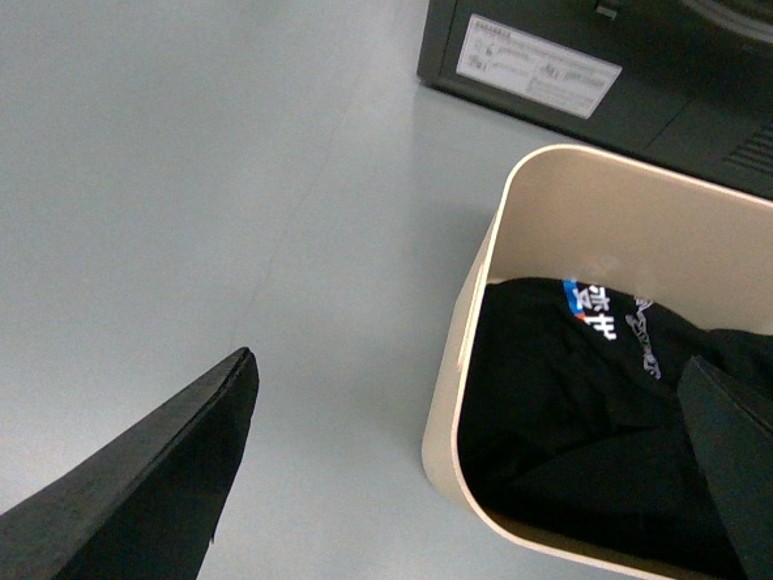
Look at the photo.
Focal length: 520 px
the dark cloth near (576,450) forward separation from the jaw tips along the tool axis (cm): 23
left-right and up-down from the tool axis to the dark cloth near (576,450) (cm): 13 to the right, 28 down
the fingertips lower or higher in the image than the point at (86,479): higher
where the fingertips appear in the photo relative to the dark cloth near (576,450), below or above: above
